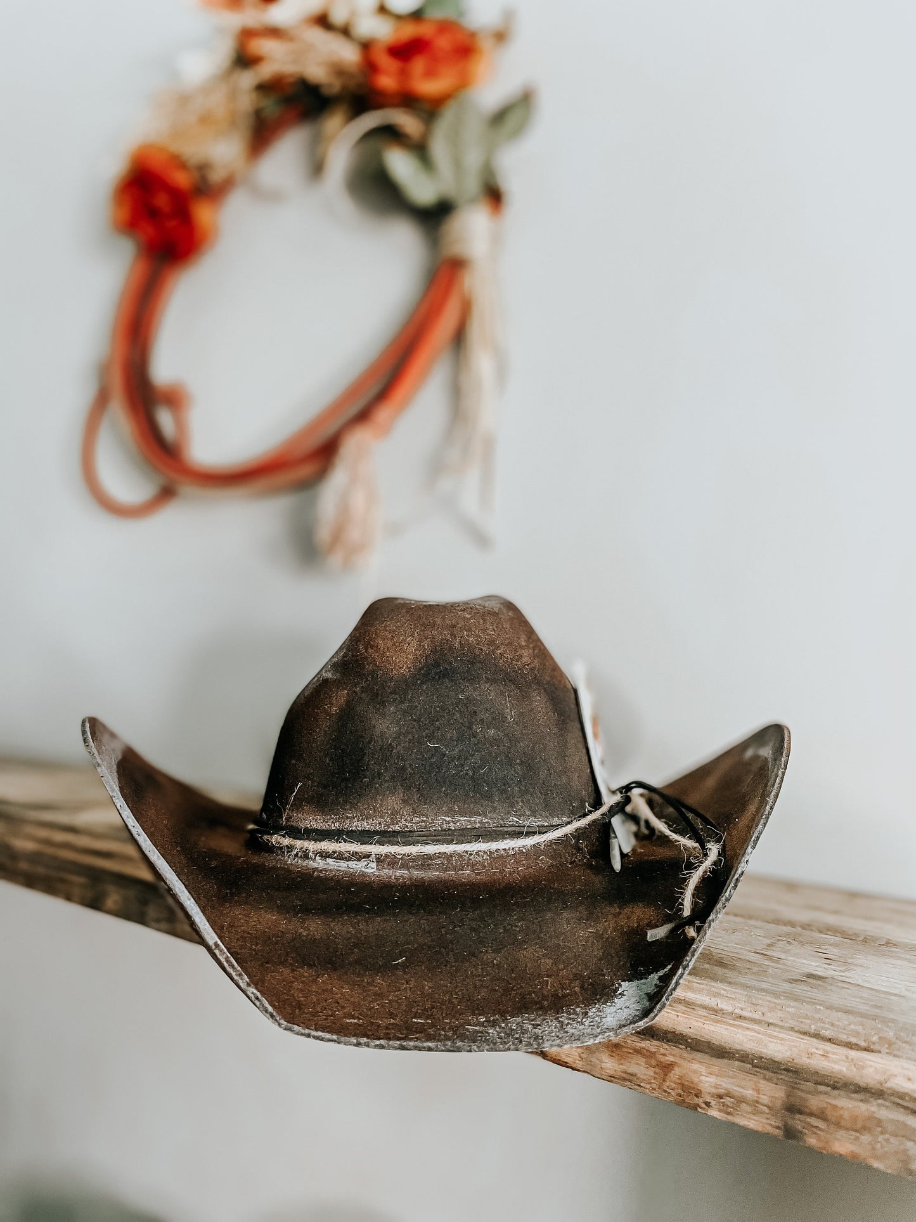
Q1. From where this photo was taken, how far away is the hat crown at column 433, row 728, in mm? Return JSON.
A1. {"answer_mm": 531}

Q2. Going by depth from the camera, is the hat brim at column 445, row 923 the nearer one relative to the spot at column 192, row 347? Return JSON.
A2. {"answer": true}

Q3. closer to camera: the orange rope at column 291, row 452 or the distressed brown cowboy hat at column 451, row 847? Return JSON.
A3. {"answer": "distressed brown cowboy hat"}

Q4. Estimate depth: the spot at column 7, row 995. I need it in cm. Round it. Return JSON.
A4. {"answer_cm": 97}

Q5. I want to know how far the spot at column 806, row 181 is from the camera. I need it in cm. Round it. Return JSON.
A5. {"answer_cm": 70}

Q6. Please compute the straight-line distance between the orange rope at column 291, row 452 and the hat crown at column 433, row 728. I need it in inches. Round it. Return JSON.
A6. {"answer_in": 14}

